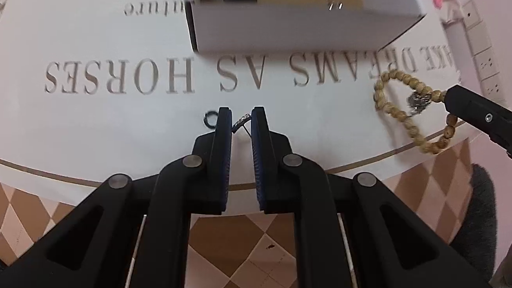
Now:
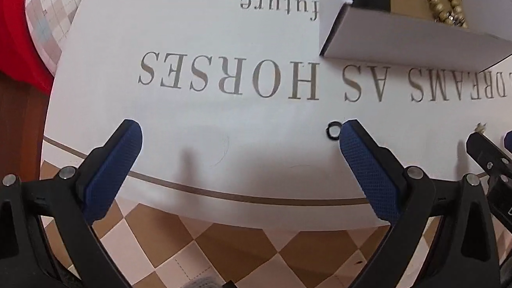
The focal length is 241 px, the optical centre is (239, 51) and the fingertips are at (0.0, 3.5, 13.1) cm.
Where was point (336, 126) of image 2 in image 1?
[213, 115]
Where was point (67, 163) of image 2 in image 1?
[1, 174]
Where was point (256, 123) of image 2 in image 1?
[140, 118]
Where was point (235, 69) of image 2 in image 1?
[120, 71]
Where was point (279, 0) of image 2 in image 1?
[158, 3]
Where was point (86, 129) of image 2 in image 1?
[9, 139]
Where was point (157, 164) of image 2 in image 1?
[65, 164]
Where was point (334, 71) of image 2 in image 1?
[209, 64]
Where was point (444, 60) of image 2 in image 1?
[329, 42]
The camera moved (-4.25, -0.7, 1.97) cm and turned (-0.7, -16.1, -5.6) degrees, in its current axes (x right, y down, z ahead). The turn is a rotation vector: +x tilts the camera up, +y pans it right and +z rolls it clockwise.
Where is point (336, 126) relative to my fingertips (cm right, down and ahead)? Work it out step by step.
In image 1: (213, 115)
Lens distortion: too large to triangulate
Estimated depth ≈ 15.5 cm
Right of the camera ≈ 6.8 cm
Down from the camera ≈ 5.3 cm
From the fingertips = (right, down, depth) - fingertips = (6.8, 5.3, 15.5) - (0.0, 3.5, 13.1) = (6.8, 1.8, 2.4) cm
Between the fingers? no
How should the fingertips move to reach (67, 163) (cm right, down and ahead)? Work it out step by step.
In image 1: (1, 174)
Lens distortion: too large to triangulate
Estimated depth ≈ 16.3 cm
Right of the camera ≈ -16.0 cm
Down from the camera ≈ 10.4 cm
From the fingertips = (right, down, depth) - fingertips = (-16.0, 10.4, 16.3) - (0.0, 3.5, 13.1) = (-16.0, 6.9, 3.2) cm
Between the fingers? no
